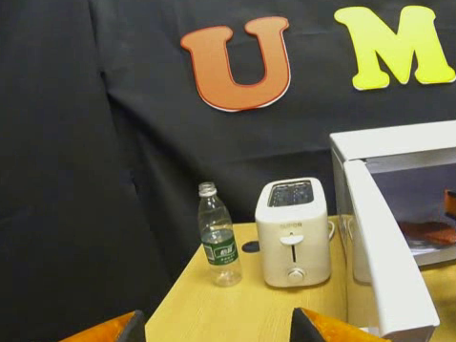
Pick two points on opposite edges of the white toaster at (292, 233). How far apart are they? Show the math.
Actual size ≈ 12.0 cm
Edge pixels: (258, 238), (331, 229)
Size in pixels = √((331 − 258)² + (238 − 229)²) = 74 px
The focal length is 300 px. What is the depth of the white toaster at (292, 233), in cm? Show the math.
Depth = focal length × actual size ÷ size in pixels = 300 × 12.0 ÷ 74 = 48.6 cm
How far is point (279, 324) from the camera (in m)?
0.40
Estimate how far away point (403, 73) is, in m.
0.72
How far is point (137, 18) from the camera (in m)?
0.76
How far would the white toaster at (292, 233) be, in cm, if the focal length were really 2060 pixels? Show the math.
Depth = focal length × actual size ÷ size in pixels = 2060 × 12.0 ÷ 74 = 334.1 cm
